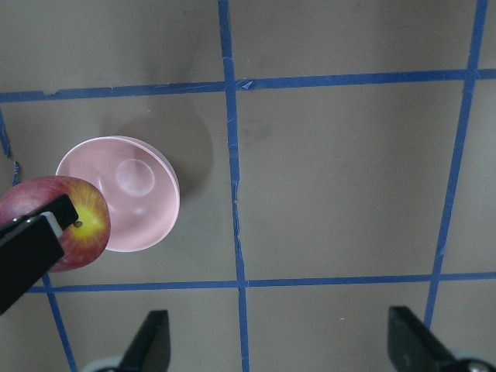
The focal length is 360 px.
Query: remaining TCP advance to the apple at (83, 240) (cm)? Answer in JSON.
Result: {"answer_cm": 11.1}
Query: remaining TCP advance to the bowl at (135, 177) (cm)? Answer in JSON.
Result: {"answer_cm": 23.8}
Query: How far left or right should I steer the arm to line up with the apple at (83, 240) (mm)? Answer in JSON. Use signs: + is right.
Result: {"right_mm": -139}
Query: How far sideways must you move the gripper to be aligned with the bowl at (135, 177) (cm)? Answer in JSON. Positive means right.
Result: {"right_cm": -13.9}
